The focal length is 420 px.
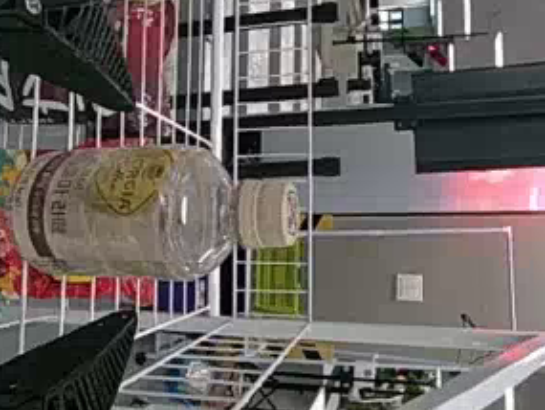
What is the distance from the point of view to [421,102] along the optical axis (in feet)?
4.183

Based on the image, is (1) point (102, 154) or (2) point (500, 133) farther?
(2) point (500, 133)

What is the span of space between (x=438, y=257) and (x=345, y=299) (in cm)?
49.0

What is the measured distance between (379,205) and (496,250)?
558 millimetres

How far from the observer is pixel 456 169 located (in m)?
1.347

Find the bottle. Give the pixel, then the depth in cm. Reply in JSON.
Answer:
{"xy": [125, 211], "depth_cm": 17.5}

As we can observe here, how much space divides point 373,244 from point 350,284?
227mm

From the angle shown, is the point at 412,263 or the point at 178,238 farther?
the point at 412,263

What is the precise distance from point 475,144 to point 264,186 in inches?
50.93

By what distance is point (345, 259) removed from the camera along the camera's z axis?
2.025 meters

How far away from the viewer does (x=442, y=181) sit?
6.186 feet

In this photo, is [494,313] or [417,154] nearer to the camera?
[417,154]

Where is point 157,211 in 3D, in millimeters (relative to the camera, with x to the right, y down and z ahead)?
(-46, 3, 171)

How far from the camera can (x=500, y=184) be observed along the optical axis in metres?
1.788

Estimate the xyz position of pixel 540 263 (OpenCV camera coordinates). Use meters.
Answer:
(1.186, 0.259, 1.756)

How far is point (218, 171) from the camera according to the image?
0.190m

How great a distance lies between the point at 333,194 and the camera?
6.749ft

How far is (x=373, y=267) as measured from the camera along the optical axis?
198.2 centimetres
